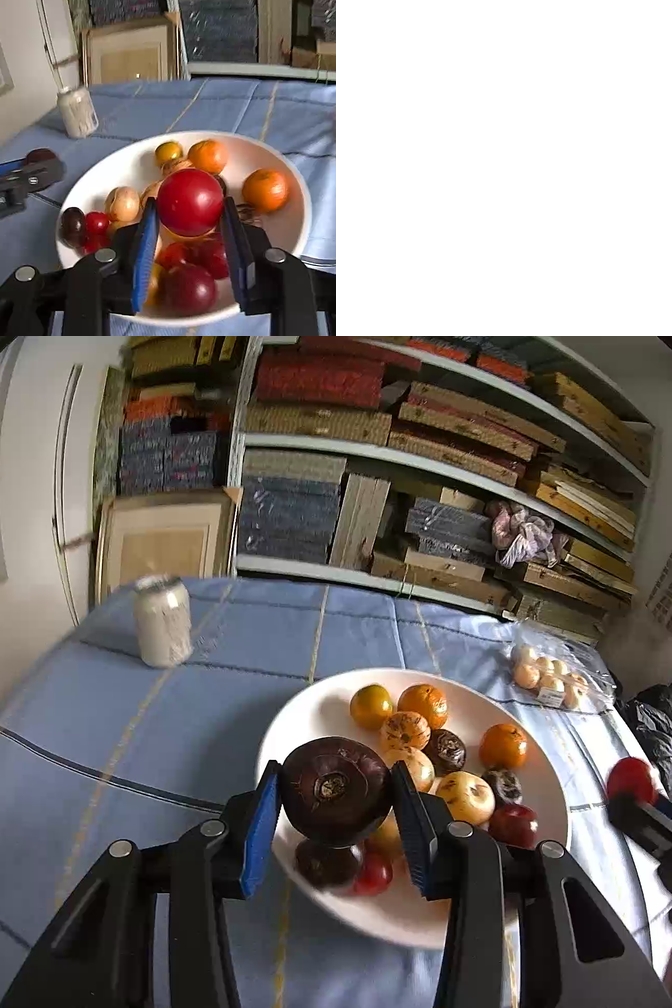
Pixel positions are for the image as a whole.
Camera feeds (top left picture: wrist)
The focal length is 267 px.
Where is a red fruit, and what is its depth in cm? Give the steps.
Location: (191, 201)
Opposite edges: (179, 236), (200, 170)
Apparent span = √((200 − 179)² + (236 − 170)²) = 69 px
Real span ≈ 3.2 cm
Depth = focal length × real span / apparent span = 267 × 3.2 / 69 = 12.4 cm
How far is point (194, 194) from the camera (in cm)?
11.5
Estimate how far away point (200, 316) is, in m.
0.154
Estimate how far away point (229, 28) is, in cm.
122.3
